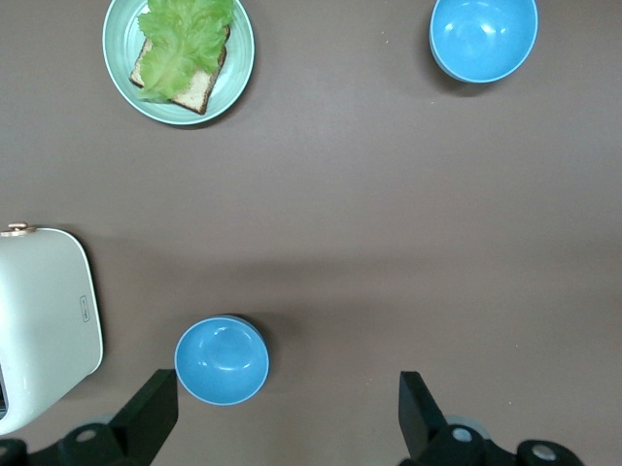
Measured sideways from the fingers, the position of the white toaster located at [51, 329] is 31.7 cm left.
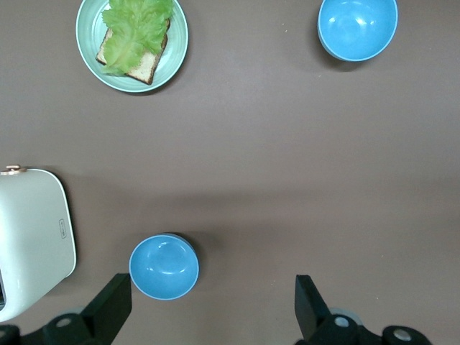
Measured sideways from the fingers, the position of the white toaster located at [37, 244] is 31.7 cm left.
